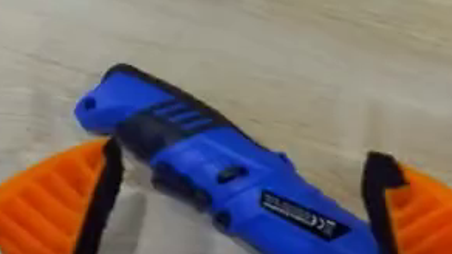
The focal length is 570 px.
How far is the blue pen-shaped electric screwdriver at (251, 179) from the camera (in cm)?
29.1
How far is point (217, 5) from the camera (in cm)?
37.2
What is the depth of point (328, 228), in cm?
27.5
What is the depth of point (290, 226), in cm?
27.7
